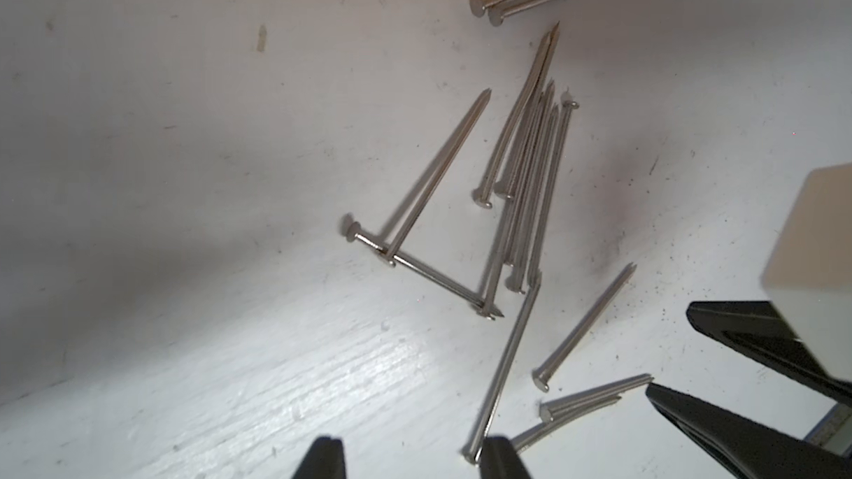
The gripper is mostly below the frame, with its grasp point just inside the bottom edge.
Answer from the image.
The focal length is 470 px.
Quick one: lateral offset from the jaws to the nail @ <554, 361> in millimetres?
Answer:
right 58 mm
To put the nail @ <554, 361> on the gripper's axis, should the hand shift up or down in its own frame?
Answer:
down
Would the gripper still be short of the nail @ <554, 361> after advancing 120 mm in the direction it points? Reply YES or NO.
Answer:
NO
